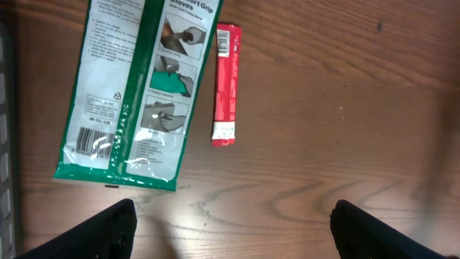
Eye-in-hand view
[request] What left-right shift would put the TCP in line with the red stick packet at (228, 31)?
[reply] 4 millimetres to the left
[request] From the hand camera, give the red stick packet's vertical offset from the gripper centerline.
[reply] 55 millimetres up
[request] Which way and how far, on each of its three axes, should the hand travel to reach the green package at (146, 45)?
[reply] 96 millimetres to the left, 42 millimetres up, 204 millimetres forward
[request] Operator question: is the barcode at (95, 140) to the gripper's left in this view?
[reply] Yes
[request] How far is the barcode at (95, 140) from me, looking through this camera?
[reply] ~264 millimetres
[request] Quick one: depth of the red stick packet?
[reply] ~293 millimetres
